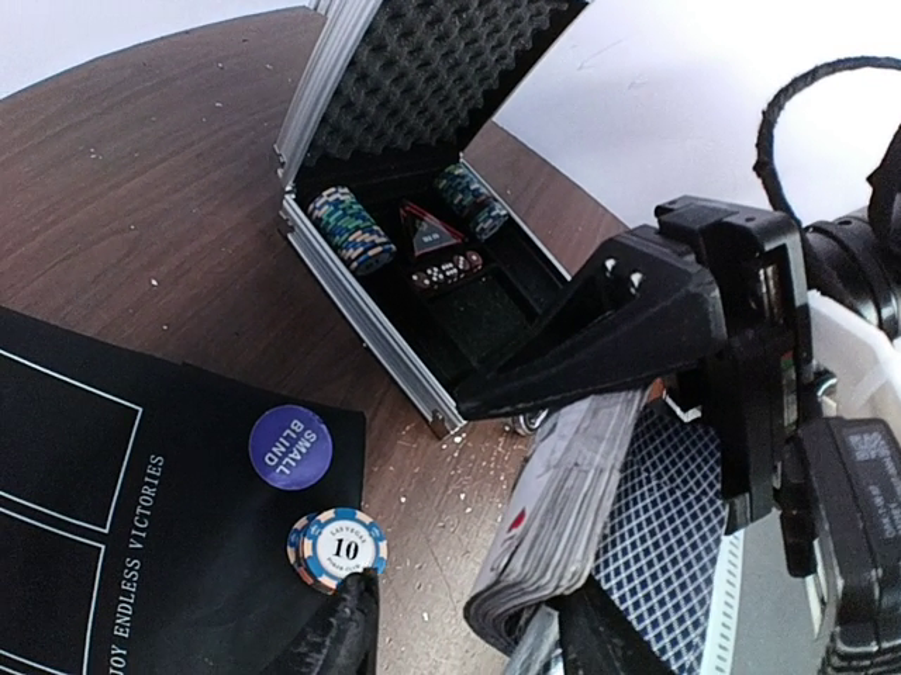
To bring the purple disc within the gripper's grasp, should the gripper travel toward the camera image's right side?
=> no
Judged from the camera's view, is the sentence 'the purple disc is not on the gripper's left' true or false?
=> false
